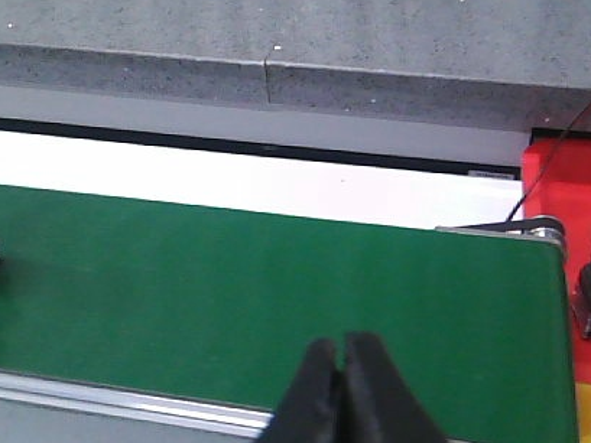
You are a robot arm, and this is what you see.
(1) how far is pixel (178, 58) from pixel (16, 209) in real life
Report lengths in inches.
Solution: 7.4
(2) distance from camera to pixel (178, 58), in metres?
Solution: 0.592
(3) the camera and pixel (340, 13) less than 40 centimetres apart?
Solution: No.
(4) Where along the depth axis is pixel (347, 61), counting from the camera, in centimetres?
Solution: 57.4
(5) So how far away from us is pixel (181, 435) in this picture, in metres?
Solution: 0.422
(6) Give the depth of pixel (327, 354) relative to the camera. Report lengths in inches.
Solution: 4.2
